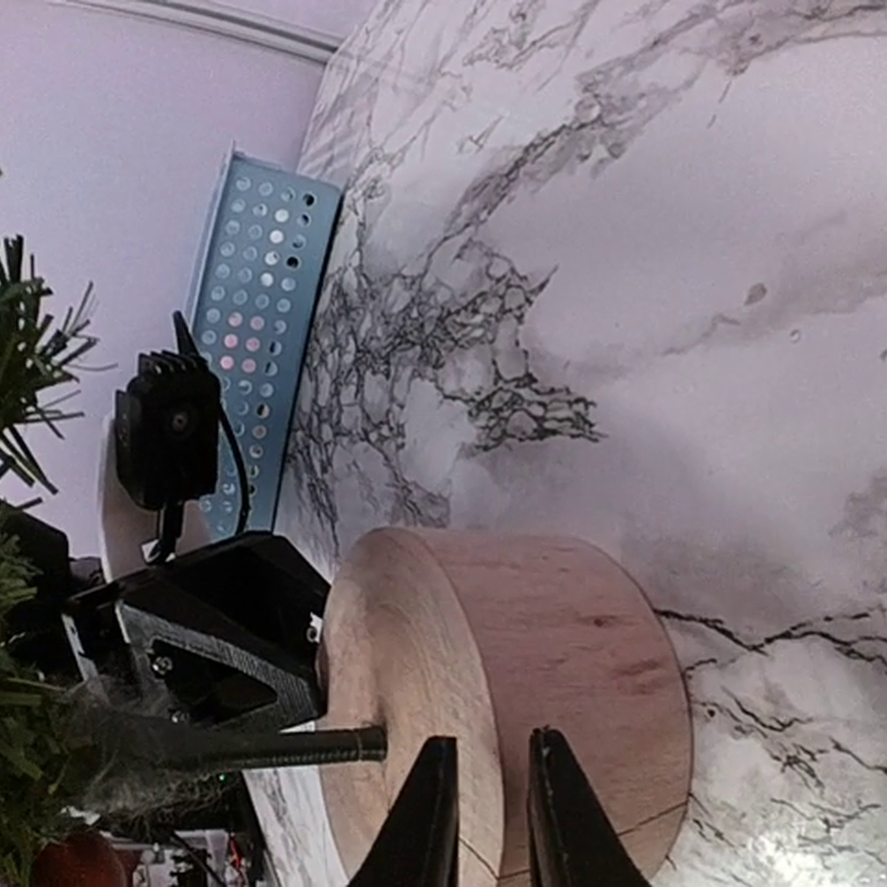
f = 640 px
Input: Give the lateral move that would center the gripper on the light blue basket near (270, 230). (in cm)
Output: Just about 14.4 centimetres left.
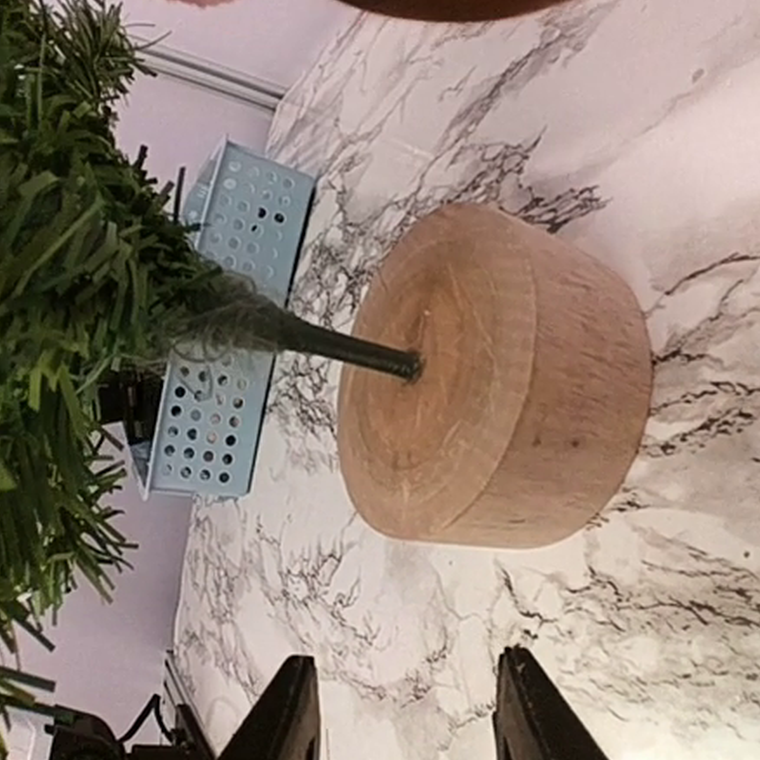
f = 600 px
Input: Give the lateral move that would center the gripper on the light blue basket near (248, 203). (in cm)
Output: Just about 11.7 centimetres left.
